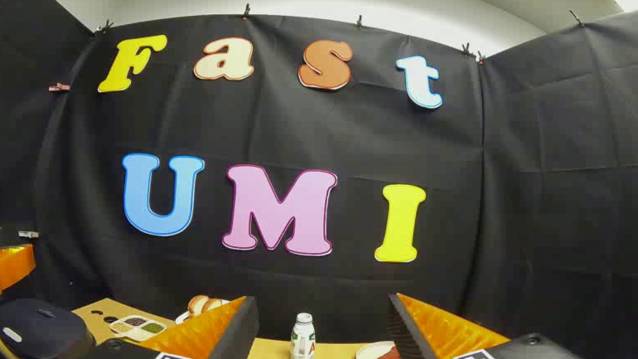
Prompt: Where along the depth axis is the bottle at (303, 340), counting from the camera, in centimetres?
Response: 54.7 centimetres

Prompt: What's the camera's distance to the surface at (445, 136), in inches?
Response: 38.6 inches

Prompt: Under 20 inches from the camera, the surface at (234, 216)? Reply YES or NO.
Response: NO

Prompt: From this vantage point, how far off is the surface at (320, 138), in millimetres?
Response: 923 millimetres

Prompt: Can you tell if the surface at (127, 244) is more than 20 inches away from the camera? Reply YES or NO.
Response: YES

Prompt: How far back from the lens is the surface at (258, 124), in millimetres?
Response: 900 millimetres

